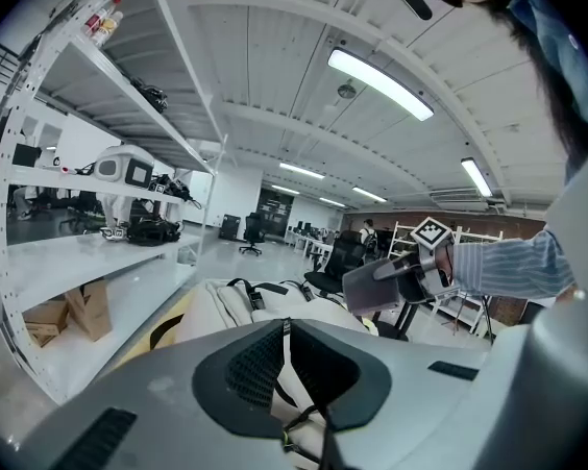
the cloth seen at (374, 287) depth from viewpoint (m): 0.3
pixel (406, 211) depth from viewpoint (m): 4.4
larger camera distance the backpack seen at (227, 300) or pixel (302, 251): pixel (302, 251)
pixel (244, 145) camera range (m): 4.0
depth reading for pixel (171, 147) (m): 1.0
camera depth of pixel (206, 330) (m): 0.2
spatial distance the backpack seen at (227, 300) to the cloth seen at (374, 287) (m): 0.3
